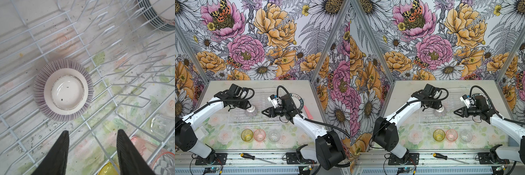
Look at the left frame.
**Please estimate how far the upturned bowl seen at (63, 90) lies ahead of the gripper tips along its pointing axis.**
76 millimetres

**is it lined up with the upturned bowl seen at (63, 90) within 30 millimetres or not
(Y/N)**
N

